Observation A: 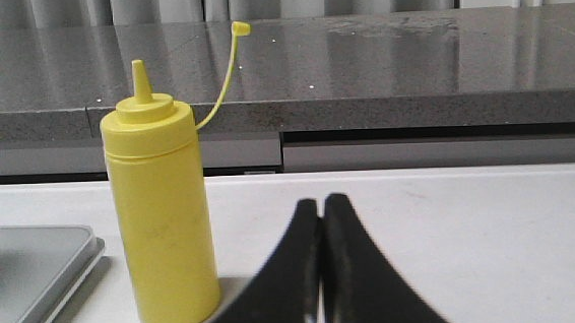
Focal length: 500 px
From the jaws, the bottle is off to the left as seen in the photo.
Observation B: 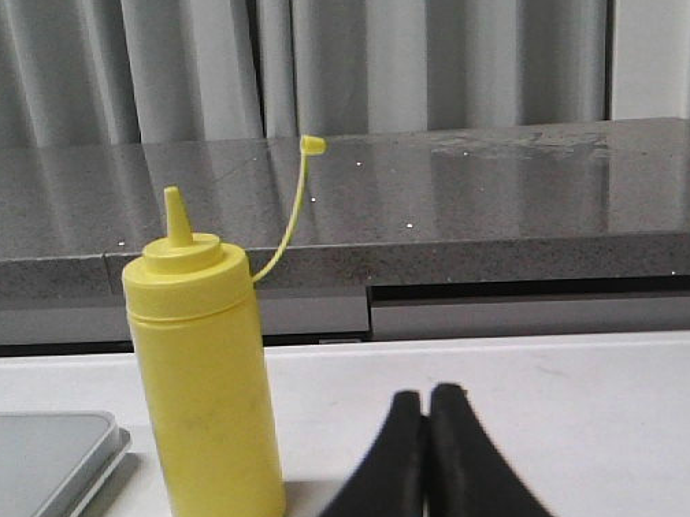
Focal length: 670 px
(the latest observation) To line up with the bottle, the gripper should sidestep left.
